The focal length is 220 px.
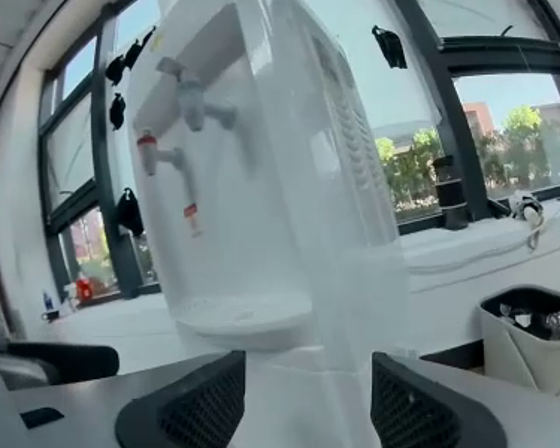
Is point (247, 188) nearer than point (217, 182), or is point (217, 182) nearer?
point (247, 188)

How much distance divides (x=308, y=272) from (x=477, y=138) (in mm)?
993

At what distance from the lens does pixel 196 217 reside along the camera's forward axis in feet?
0.936

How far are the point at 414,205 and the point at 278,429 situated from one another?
835 millimetres

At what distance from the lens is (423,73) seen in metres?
0.702

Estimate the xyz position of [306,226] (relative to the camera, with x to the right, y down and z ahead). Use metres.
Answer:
(0.019, 0.001, 0.156)

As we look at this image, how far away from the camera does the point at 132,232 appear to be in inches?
44.68

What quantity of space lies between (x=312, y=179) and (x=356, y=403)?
18.5 centimetres

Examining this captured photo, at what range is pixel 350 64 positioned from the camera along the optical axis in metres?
0.812

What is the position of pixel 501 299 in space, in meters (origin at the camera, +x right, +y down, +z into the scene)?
(0.554, 0.179, 0.397)

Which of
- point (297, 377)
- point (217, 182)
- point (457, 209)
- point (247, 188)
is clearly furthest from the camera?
point (457, 209)

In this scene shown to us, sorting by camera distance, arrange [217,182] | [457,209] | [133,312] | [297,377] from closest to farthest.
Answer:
[297,377] → [217,182] → [457,209] → [133,312]

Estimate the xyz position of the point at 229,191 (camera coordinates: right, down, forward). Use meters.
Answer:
(-0.054, -0.035, 0.242)

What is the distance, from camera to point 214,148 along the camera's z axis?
0.824 ft

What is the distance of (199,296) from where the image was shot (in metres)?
0.296

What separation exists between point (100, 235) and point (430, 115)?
6.040 ft

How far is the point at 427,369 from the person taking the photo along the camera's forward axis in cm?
6.3

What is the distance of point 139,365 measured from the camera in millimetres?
756

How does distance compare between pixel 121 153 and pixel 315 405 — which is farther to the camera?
pixel 121 153

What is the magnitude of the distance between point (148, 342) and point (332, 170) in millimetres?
908

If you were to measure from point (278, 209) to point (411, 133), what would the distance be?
819mm

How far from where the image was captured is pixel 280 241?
203mm

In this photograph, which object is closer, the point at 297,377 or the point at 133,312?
the point at 297,377
